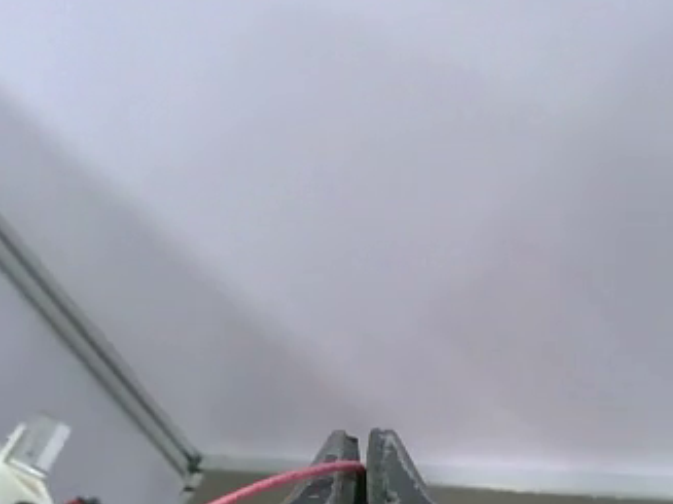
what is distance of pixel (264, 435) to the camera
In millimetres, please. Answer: 990 millimetres
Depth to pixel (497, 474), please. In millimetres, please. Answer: 835 millimetres
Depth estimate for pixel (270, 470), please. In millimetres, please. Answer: 992 millimetres
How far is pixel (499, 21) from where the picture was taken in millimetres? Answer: 542 millimetres
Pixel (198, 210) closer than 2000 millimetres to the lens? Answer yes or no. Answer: yes
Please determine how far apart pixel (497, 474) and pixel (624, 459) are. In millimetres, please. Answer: 138 millimetres
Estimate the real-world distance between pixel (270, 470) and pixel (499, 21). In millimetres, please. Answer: 646 millimetres
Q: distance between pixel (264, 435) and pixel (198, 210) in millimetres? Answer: 344 millimetres
